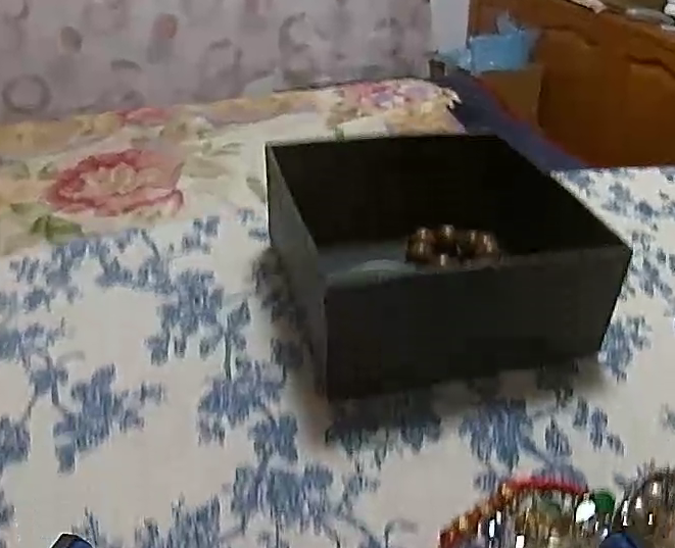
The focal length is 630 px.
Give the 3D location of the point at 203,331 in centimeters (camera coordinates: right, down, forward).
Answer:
(-5.9, 2.5, 27.5)

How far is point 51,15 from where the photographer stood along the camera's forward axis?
173.8 cm

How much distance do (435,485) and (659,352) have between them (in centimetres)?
13.9

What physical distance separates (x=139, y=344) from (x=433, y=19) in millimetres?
2209

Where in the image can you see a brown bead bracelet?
(450, 247)

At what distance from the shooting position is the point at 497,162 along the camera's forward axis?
1.094ft

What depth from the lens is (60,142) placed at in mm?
1234

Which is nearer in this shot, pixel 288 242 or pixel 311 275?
pixel 311 275

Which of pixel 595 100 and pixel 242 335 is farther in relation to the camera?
pixel 595 100

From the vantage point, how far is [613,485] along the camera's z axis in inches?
8.06

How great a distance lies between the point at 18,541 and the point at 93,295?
14.3 centimetres

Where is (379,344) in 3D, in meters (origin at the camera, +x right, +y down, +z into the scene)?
(0.015, 0.025, 0.226)

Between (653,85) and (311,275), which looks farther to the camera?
(653,85)

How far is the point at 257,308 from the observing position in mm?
290

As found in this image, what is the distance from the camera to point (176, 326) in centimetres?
27.7

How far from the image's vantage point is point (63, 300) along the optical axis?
0.29 meters

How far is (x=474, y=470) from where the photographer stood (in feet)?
0.69

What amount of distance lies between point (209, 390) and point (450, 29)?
7.537 ft

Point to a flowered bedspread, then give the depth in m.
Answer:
(104, 167), 1.129 m
